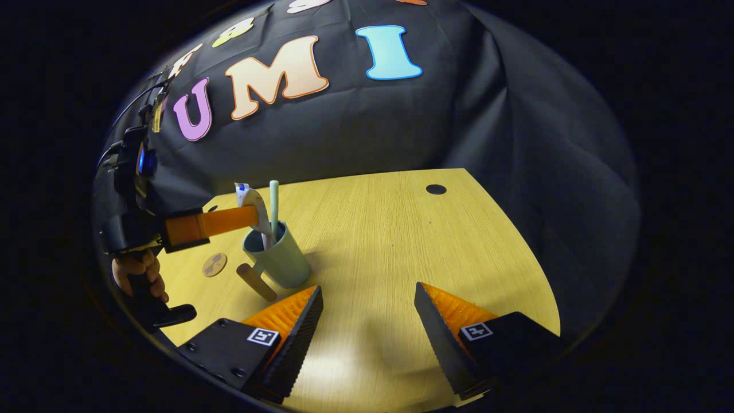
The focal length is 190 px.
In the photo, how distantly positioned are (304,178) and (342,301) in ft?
1.710

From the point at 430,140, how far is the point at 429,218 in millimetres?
319

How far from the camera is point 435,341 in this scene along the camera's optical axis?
81mm

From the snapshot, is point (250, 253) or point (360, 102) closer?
point (250, 253)

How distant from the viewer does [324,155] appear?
22.30 inches

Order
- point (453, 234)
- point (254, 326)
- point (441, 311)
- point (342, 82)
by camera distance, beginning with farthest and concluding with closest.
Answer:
point (342, 82), point (453, 234), point (441, 311), point (254, 326)

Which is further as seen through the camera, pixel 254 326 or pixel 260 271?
pixel 260 271

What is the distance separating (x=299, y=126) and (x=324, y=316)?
0.575m

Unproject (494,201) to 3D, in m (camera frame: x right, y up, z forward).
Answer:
(0.313, 0.027, 0.379)

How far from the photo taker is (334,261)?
301 mm

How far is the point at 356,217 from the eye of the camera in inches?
16.05

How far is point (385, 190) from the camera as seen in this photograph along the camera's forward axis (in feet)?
1.617

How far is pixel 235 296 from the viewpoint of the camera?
0.237 metres

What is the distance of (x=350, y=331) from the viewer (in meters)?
0.188

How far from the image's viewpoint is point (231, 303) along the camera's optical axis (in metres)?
0.223

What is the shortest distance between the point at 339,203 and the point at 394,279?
0.277 metres

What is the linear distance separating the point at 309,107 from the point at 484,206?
1.898 ft

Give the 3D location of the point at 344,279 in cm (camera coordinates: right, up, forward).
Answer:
(-3.7, -12.1, 26.8)

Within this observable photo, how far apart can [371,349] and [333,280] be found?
5.44 inches

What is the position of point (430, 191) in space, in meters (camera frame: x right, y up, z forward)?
(0.164, 0.059, 0.457)

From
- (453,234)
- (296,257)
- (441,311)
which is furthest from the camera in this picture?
(453,234)

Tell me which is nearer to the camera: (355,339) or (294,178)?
(355,339)

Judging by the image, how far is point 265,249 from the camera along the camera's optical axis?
0.225 m
